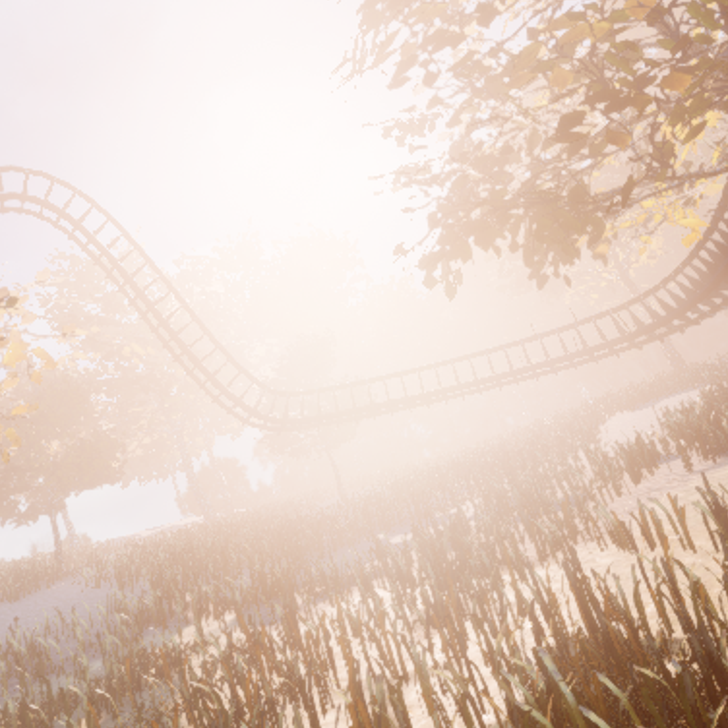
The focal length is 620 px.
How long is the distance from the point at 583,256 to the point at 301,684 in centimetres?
7487

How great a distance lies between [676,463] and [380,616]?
13089 millimetres

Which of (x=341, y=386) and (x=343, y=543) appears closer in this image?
(x=343, y=543)

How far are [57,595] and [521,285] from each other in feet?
119

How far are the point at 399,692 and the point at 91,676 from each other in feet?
39.2

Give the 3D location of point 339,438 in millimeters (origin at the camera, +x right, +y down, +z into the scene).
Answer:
(-1907, 4990, 46505)

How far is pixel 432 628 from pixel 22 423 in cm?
3599

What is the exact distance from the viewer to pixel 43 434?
40567 millimetres

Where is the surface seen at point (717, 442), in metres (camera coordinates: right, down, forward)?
(10.59, 2.14, 19.82)

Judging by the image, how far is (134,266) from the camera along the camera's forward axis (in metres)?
57.0

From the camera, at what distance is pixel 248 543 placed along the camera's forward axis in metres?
28.5

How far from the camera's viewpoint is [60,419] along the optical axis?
4169 centimetres

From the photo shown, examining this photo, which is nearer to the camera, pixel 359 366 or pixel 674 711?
pixel 674 711

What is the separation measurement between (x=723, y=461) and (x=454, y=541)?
8354mm

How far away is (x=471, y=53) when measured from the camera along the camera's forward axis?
12.3 meters

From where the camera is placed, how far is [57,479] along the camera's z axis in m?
40.2

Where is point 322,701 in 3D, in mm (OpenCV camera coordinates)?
(-742, 5473, 11294)

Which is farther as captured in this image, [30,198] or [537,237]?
[30,198]

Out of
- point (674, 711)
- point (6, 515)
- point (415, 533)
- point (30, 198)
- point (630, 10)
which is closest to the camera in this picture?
point (674, 711)

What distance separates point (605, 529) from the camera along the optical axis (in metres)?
16.3

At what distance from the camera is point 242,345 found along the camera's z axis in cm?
5421

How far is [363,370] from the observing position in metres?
75.1

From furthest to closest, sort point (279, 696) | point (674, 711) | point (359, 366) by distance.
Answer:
point (359, 366) > point (279, 696) > point (674, 711)
